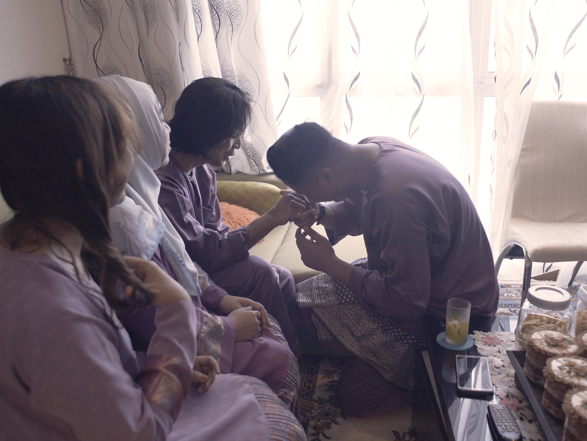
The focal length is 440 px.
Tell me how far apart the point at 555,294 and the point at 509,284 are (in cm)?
154

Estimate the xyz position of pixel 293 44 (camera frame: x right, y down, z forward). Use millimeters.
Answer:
(0, -1018, 2544)

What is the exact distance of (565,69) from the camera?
8.19 feet

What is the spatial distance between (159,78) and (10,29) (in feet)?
2.52

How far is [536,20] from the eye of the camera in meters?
2.34

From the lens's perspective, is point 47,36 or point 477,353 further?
point 47,36

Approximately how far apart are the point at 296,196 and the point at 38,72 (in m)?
1.75

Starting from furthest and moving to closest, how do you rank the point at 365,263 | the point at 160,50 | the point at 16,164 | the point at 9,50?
the point at 160,50
the point at 9,50
the point at 365,263
the point at 16,164

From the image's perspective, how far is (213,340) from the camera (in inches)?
46.9

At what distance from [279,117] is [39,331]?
2.26 metres

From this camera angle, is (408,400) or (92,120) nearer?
(92,120)

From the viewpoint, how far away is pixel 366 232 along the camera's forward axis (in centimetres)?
155

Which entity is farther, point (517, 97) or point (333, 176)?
point (517, 97)

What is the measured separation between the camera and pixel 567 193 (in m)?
2.26

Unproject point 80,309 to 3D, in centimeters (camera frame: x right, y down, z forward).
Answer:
(-33, 14, 66)

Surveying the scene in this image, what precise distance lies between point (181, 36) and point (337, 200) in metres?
1.52

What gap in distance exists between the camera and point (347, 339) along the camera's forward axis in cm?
159

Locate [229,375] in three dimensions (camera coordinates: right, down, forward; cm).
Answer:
(-15, 37, 105)

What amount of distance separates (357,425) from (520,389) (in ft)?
2.10

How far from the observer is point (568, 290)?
253 centimetres

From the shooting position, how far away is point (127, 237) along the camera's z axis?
107 cm

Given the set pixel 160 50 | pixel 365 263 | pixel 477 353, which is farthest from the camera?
pixel 160 50

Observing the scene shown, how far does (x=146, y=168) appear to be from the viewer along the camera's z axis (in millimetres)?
1233
